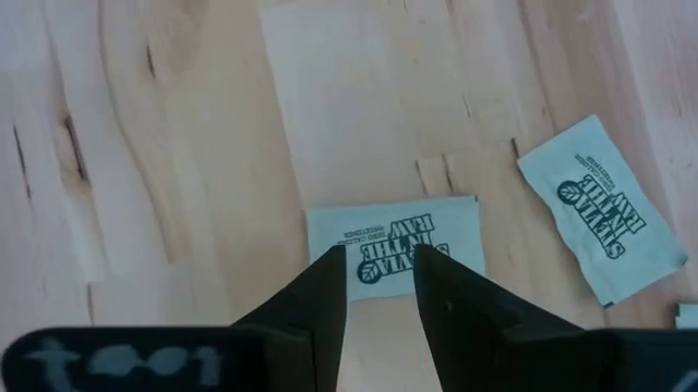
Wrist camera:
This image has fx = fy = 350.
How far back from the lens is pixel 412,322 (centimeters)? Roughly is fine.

Depth: 13 centimeters.

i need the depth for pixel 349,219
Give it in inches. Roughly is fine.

I'd estimate 5 inches.

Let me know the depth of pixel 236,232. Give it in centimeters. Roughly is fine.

It's roughly 13 centimeters from the lens.

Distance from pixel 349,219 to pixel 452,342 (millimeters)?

I'd say 61 millimeters.

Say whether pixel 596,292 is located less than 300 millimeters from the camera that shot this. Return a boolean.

true

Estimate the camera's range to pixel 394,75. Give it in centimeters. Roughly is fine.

Depth: 13 centimeters.

